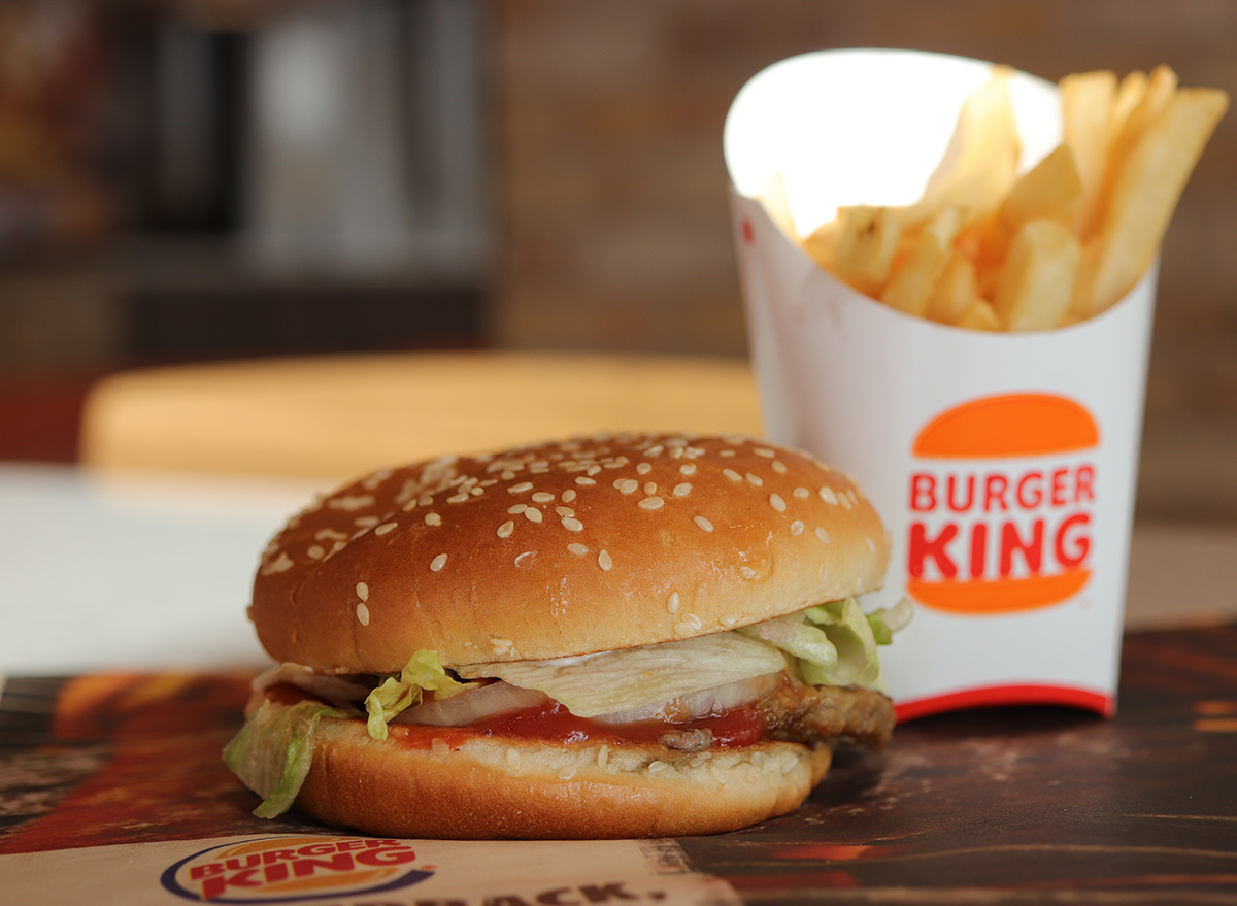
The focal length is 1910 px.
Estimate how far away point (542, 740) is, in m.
0.31
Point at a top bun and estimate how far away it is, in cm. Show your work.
Pixel: (562, 554)
Edges: (255, 588), (878, 518)
Size in pixels = sqrt((878 - 255)^2 + (588 - 518)^2) = 627 px
True size: about 10.2 cm
Depth = focal length * true size / size in pixels = 1910 * 10.2 / 627 = 31.1 cm
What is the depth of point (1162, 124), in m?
0.35
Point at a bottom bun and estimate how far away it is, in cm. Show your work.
Pixel: (545, 787)
Edges: (304, 783), (809, 787)
Size in pixels = sqrt((809 - 304)^2 + (787 - 783)^2) = 505 px
True size: about 8.0 cm
Depth = focal length * true size / size in pixels = 1910 * 8.0 / 505 = 30.3 cm
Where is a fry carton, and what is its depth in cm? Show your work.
Pixel: (942, 393)
Edges: (809, 56), (1071, 704)
Size in pixels = sqrt((1071 - 809)^2 + (704 - 56)^2) = 699 px
True size: about 13.2 cm
Depth = focal length * true size / size in pixels = 1910 * 13.2 / 699 = 36.1 cm
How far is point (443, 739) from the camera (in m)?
0.31
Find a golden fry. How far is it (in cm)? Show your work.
Pixel: (1146, 197)
Edges: (1084, 315), (1204, 88)
Size in pixels = sqrt((1204 - 1084)^2 + (315 - 88)^2) = 257 px
True size: about 4.7 cm
Depth = focal length * true size / size in pixels = 1910 * 4.7 / 257 = 34.9 cm
